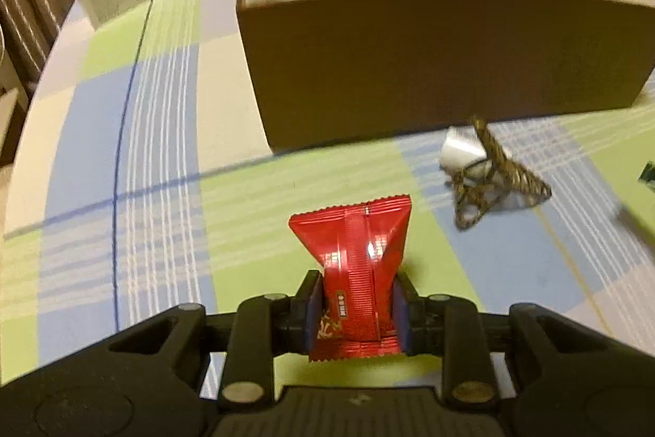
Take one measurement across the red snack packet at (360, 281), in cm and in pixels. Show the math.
Real size ~ 6.0 cm
Opposite edges: (348, 205), (373, 355)
Apparent size = sqrt((373 - 348)**2 + (355 - 205)**2) = 152 px
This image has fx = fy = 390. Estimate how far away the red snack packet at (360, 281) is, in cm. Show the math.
Depth = focal length * real size / apparent size = 390 * 6.0 / 152 = 15.4 cm
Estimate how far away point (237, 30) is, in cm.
36.9
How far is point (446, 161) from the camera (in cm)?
26.1
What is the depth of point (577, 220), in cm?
24.6
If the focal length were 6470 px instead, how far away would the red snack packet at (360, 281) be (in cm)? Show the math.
Depth = focal length * real size / apparent size = 6470 * 6.0 / 152 = 255.4 cm
